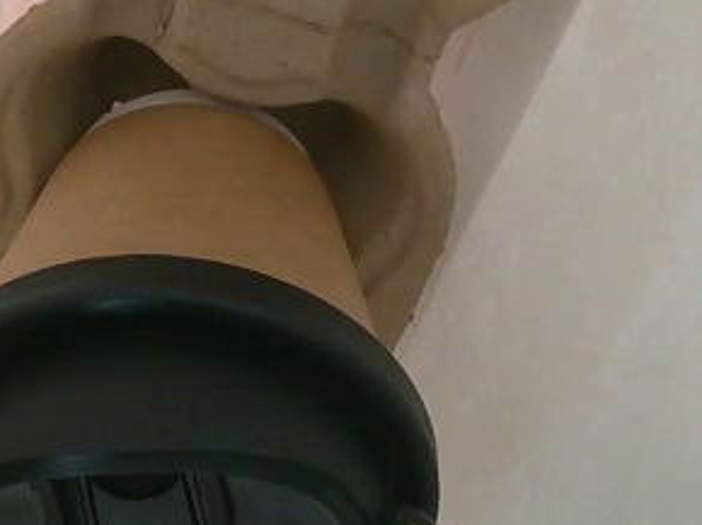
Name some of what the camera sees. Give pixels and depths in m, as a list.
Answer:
- takeout coffee (180, 240): 0.135 m

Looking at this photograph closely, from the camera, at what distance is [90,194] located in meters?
0.153

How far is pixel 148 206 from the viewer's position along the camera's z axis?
0.145 metres

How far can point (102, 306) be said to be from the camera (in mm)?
120

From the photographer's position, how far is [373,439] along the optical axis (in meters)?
0.134

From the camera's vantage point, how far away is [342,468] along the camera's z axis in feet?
0.400

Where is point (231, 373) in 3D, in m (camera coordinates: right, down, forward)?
(-0.015, 0.014, 0.121)

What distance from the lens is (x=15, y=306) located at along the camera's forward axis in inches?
4.72

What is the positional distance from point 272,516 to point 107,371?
1.13 inches

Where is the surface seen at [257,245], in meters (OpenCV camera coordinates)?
(-0.014, -0.002, 0.141)

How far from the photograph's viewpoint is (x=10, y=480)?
4.33 inches

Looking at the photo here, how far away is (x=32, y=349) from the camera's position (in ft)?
0.399
